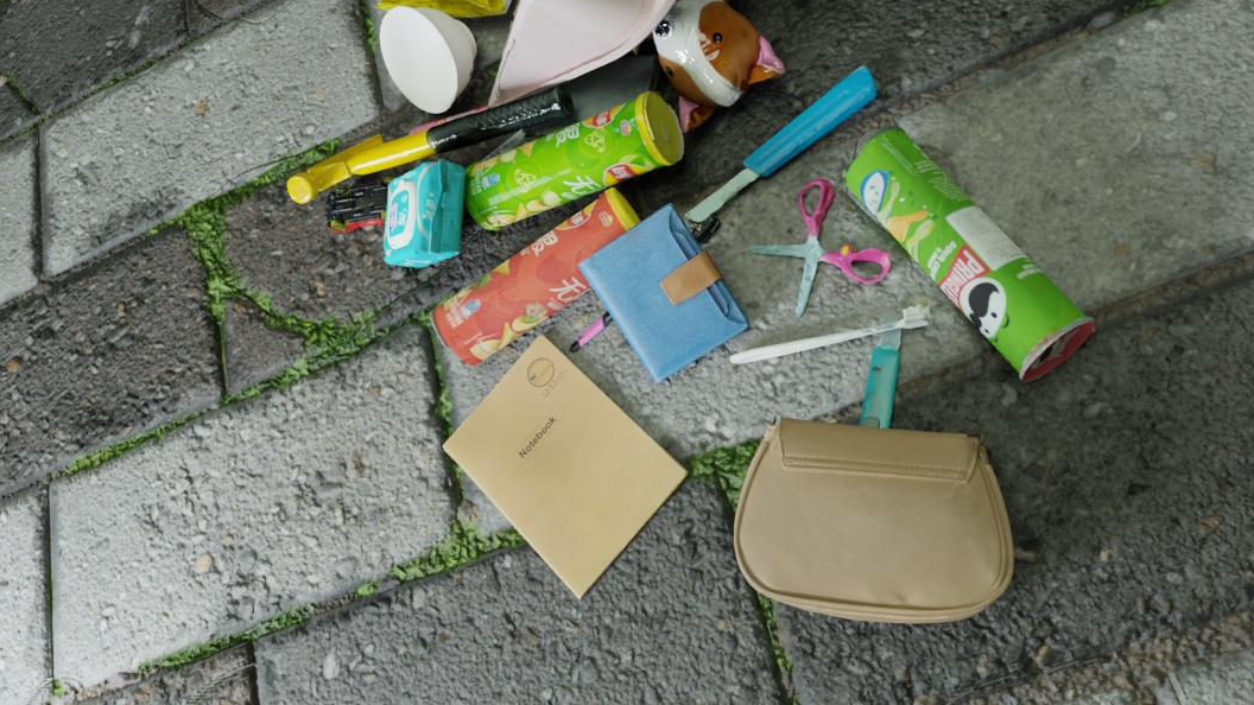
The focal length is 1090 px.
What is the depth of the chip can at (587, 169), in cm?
104.9
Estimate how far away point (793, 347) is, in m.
0.931
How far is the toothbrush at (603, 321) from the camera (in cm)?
102.6
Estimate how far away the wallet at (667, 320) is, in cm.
97.4
